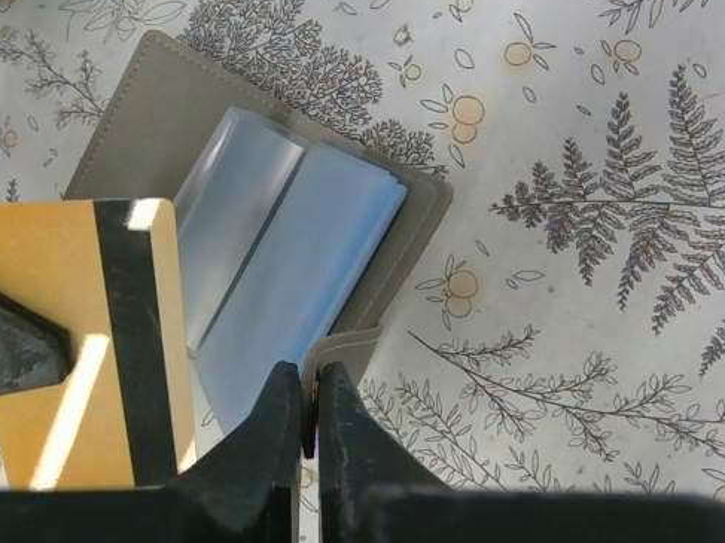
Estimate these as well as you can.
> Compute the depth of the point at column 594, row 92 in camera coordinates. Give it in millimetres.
Roughly 217 millimeters
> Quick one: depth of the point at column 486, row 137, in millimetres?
Roughly 226 millimeters
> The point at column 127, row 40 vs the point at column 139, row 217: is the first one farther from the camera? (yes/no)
Yes
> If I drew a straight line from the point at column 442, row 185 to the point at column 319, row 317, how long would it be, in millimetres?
Roughly 74 millimeters
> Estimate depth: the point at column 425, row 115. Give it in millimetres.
Roughly 231 millimeters
